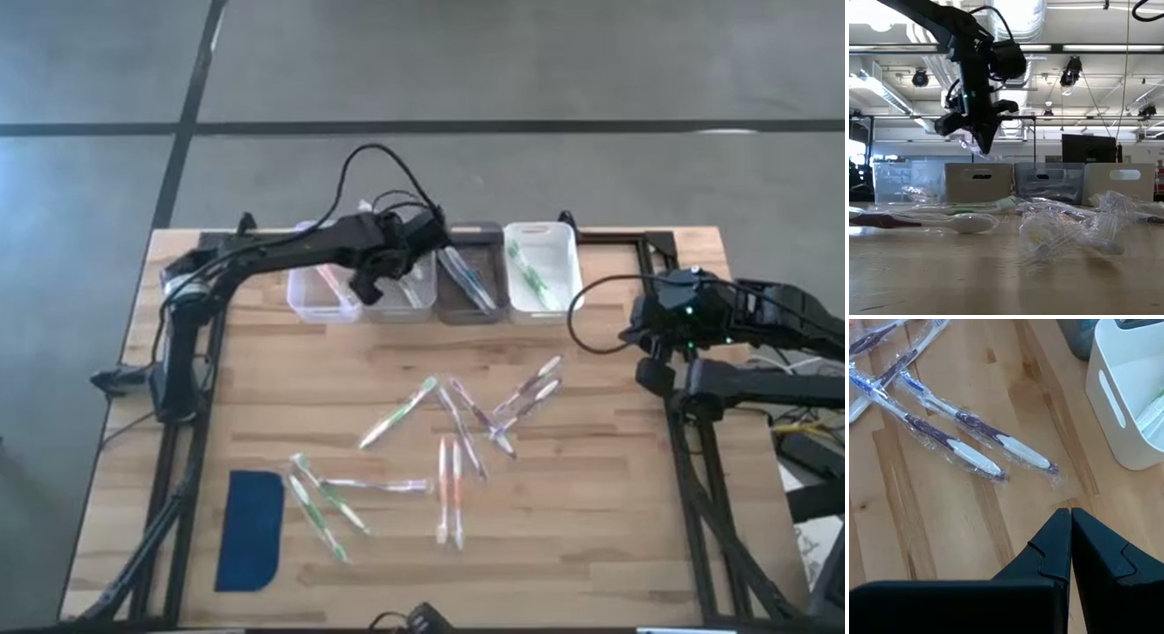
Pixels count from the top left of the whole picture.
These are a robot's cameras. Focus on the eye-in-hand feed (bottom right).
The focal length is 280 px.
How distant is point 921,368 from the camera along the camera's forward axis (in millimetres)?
323

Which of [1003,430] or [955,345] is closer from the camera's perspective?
[1003,430]

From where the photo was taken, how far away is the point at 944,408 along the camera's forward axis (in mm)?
306

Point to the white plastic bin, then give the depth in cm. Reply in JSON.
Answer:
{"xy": [1121, 437], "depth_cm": 25.6}

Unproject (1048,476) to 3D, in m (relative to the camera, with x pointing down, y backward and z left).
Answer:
(-0.001, -0.286, -0.043)

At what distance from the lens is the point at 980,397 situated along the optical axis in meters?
0.312

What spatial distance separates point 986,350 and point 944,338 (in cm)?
4.9

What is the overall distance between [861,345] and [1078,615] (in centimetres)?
35.5

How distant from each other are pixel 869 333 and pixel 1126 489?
0.325m

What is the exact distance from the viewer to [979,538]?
0.905 feet

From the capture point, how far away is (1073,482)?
285 millimetres

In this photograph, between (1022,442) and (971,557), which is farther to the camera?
(1022,442)

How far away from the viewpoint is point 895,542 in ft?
0.915

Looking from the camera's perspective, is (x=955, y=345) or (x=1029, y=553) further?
(x=955, y=345)

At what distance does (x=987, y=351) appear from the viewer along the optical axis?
32.7 centimetres

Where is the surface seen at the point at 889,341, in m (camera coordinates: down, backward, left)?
(-0.149, -0.331, 0.127)

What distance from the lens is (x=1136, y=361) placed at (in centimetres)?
30.6

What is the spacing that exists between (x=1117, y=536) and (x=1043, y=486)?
0.209 meters
